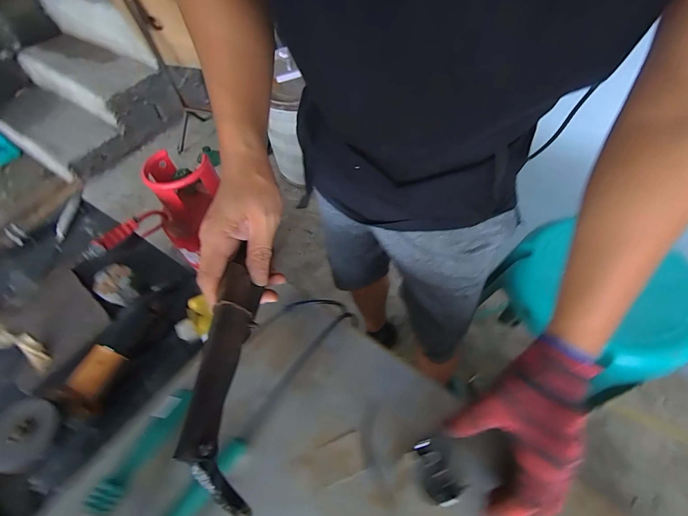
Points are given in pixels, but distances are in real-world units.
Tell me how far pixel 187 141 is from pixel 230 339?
6.924ft

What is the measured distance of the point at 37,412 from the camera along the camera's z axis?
1.608 ft

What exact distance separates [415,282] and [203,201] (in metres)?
0.813

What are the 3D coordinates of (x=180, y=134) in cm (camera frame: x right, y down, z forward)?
(-100.1, -75.2, 200.2)

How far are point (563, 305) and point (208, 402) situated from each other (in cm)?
31.8

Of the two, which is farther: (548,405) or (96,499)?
(96,499)

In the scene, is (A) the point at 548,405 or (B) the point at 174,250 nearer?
(A) the point at 548,405

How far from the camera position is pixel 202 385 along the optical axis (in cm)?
21.2

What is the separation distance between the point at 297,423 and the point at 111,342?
429 millimetres

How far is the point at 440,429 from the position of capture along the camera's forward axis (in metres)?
0.347

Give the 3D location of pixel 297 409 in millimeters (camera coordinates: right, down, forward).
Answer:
(-54, 182, 382)

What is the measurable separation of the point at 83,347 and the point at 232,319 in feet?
1.905

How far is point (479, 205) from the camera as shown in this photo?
439 mm

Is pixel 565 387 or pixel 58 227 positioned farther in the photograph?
pixel 58 227

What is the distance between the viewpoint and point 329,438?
367mm

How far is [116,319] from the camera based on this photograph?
64.7 centimetres

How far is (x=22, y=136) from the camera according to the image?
2.070 metres

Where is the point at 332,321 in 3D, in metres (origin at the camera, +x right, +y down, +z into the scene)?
(-0.015, 0.088, 0.441)

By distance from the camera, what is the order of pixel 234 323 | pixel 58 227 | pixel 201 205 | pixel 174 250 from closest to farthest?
pixel 234 323 → pixel 58 227 → pixel 201 205 → pixel 174 250

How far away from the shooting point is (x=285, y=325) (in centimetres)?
45.1

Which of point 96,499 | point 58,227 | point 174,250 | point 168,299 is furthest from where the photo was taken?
point 174,250

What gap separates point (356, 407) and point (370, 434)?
0.107 ft

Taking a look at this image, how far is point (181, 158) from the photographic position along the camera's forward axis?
199.1 centimetres
